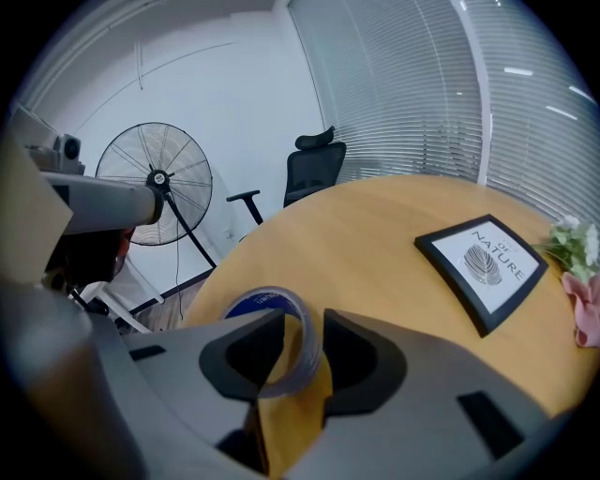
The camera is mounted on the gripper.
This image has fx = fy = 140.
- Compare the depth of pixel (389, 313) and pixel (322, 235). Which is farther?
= pixel (322, 235)
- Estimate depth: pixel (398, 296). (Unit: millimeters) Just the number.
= 130
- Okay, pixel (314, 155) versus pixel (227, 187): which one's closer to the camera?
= pixel (314, 155)
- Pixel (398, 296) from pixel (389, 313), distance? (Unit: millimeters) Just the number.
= 24
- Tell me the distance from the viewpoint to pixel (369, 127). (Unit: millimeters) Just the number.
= 664
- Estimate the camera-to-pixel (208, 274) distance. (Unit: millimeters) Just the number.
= 1383
